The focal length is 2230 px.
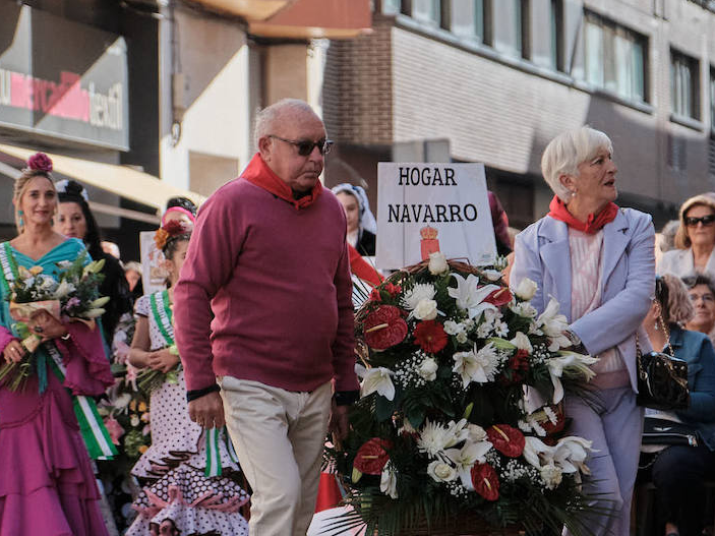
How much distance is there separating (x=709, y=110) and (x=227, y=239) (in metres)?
42.8

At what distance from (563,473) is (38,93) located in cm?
1762

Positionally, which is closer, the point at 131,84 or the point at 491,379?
the point at 491,379

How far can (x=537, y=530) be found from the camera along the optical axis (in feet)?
27.2

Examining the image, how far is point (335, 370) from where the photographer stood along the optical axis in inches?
329

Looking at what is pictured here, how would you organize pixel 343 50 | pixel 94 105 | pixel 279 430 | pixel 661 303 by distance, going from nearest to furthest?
pixel 279 430
pixel 661 303
pixel 94 105
pixel 343 50

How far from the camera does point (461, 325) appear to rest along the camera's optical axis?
326 inches

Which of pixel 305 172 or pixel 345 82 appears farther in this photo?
pixel 345 82

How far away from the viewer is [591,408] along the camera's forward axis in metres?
8.47

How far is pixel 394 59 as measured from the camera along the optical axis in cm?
3159

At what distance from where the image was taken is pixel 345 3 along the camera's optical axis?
29.7 metres

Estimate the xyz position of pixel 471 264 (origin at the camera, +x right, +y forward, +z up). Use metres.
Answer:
(0.45, 8.79, 0.01)

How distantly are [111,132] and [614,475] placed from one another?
62.2 feet

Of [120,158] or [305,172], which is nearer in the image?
[305,172]

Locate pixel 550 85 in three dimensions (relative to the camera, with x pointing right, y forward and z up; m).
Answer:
(3.38, 38.92, 3.19)

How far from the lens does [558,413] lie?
27.5 ft

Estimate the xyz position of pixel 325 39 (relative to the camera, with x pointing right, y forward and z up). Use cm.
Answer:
(-43, 3099, 317)

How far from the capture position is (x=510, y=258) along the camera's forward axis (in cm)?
1183

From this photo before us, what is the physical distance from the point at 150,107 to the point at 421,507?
19.8m

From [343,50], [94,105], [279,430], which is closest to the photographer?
[279,430]

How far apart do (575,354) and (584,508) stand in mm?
586

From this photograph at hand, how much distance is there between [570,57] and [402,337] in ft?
106

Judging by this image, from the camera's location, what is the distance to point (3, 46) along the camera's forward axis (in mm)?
24533
